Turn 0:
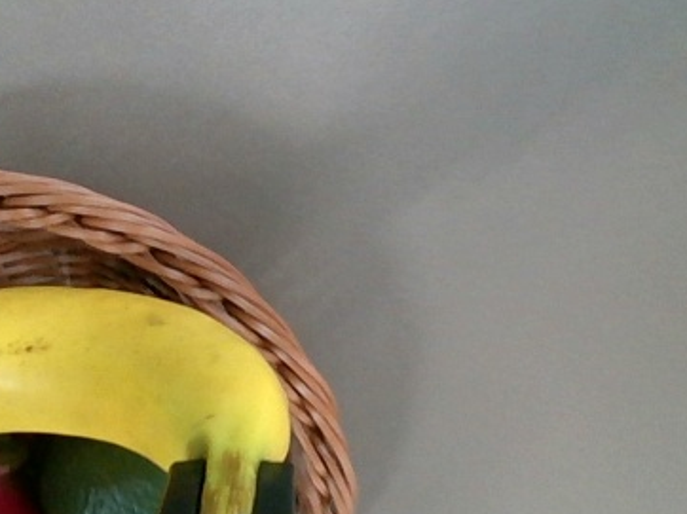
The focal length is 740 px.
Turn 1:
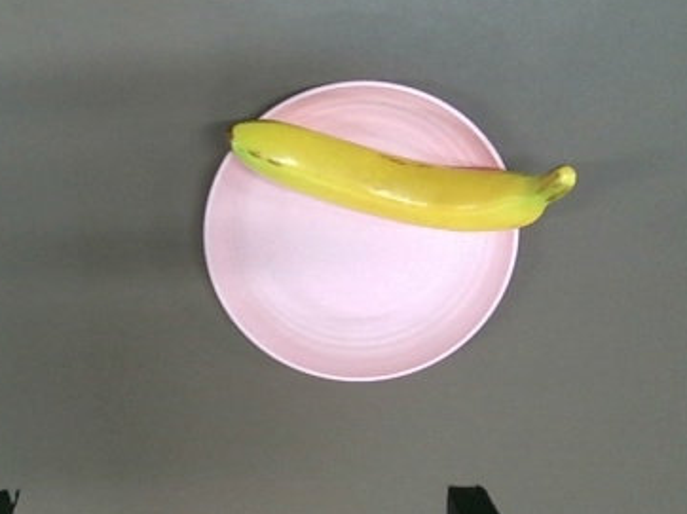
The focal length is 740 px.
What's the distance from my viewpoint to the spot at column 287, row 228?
around 47.9 centimeters

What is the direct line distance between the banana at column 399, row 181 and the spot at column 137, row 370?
around 23.3 centimeters

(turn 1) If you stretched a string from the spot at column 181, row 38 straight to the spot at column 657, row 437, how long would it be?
around 43.0 centimeters

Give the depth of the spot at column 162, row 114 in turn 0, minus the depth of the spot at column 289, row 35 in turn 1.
-18.4 centimeters

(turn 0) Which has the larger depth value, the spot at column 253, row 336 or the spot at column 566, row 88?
the spot at column 566, row 88

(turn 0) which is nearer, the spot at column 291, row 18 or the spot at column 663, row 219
the spot at column 291, row 18

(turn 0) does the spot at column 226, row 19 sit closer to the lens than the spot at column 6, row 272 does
no

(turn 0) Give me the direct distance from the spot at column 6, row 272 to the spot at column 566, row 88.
around 21.0 centimeters

